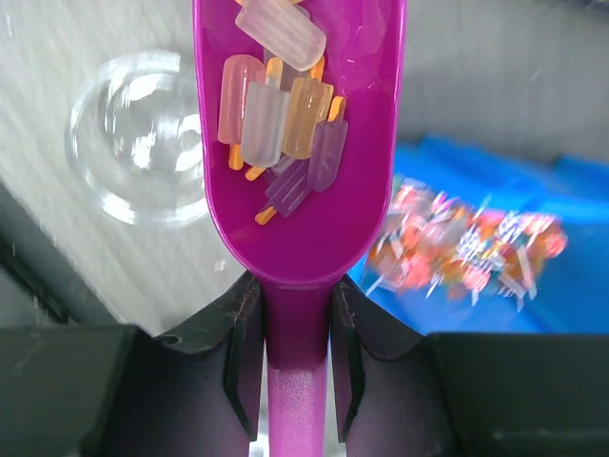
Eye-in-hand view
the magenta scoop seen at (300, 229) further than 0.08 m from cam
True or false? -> True.
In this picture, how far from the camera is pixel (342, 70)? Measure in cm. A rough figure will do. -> Roughly 12 cm.
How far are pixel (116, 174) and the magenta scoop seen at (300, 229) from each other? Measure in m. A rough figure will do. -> Roughly 0.17 m.
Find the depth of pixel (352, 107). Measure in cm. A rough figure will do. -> Roughly 12 cm.
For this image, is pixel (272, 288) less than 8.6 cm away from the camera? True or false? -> False.
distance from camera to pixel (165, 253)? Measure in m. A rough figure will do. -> Roughly 0.28 m.
